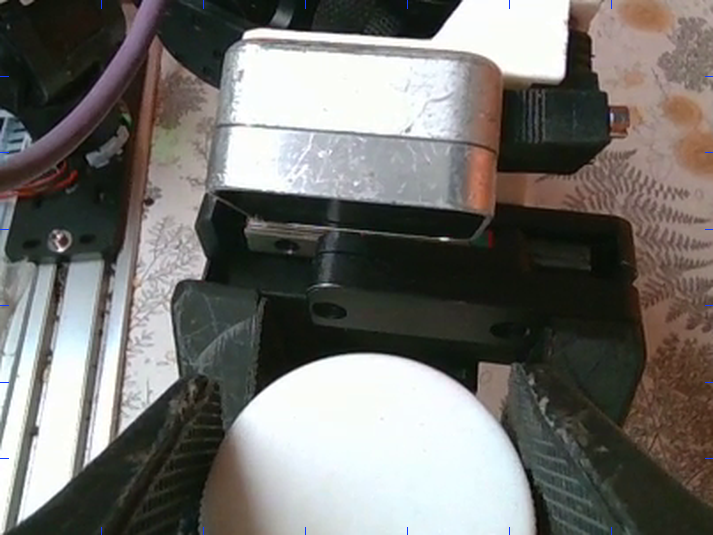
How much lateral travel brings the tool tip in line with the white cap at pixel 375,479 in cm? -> right: 0.1
